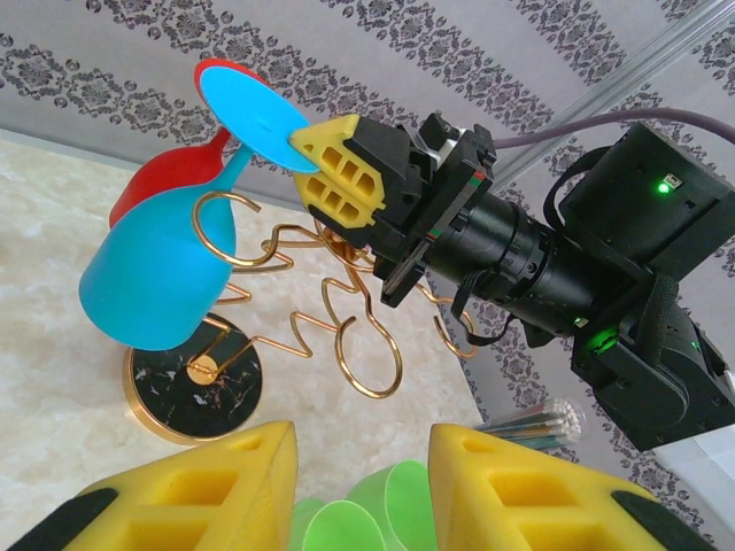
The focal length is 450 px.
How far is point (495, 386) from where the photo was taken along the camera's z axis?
35.39 inches

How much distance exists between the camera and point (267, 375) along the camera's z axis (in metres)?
0.578

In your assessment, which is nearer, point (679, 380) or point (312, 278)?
point (679, 380)

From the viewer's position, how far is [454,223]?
233 mm

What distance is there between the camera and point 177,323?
0.288 metres

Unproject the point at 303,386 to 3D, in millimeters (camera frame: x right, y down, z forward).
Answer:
(-75, 144, 608)

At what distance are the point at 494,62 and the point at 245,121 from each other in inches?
22.67

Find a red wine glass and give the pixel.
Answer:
(162, 185)

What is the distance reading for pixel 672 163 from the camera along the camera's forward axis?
0.214m

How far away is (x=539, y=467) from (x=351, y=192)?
18.6 cm

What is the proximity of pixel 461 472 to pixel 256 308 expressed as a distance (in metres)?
0.574

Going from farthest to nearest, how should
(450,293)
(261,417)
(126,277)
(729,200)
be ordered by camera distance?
(450,293) → (261,417) → (126,277) → (729,200)

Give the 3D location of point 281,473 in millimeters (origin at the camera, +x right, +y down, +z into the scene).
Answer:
(-14, 34, 80)

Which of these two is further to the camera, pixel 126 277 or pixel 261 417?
pixel 261 417

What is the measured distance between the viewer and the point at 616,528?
0.181 feet

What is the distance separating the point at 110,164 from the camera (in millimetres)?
592

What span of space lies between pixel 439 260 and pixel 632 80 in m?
0.726

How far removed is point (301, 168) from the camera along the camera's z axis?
0.228 m
